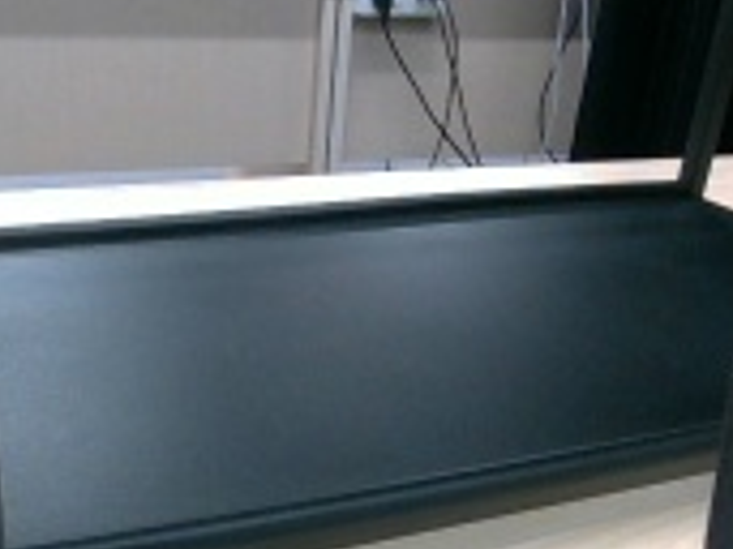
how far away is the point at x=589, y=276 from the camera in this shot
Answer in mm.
366mm

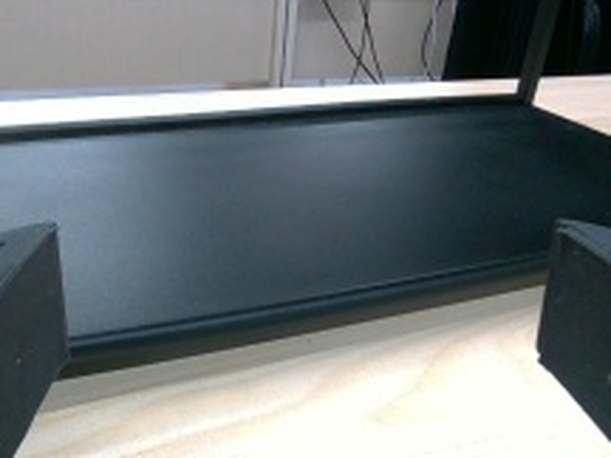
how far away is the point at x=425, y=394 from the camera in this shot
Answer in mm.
197mm

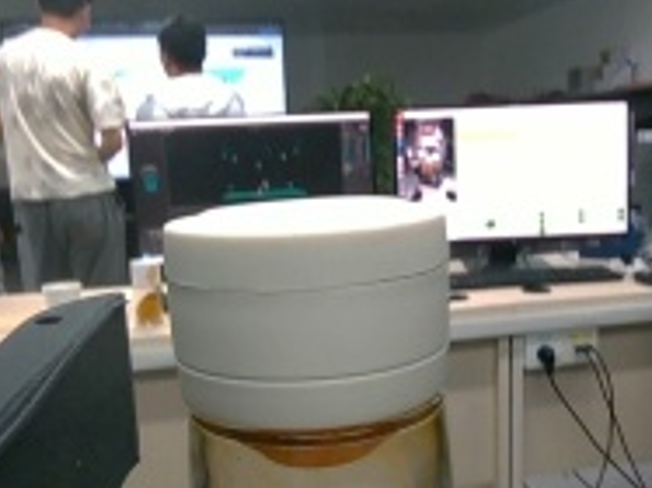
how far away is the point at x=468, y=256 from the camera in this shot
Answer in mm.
1824mm

